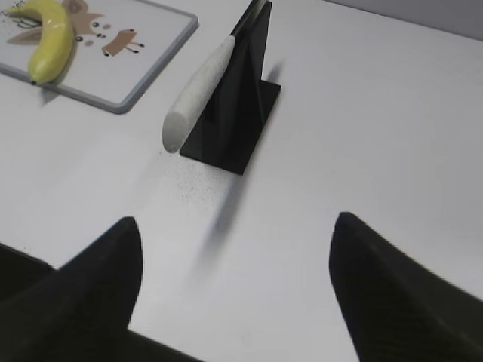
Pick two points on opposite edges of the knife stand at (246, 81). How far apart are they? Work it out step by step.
True size ≈ 16.7 cm
Edge pixels: (210, 165), (267, 34)
Size in the image = sqrt((267 - 210)^2 + (165 - 34)^2) = 143 px
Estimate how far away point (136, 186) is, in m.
0.396
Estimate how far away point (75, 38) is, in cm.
51.9
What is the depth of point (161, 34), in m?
0.537
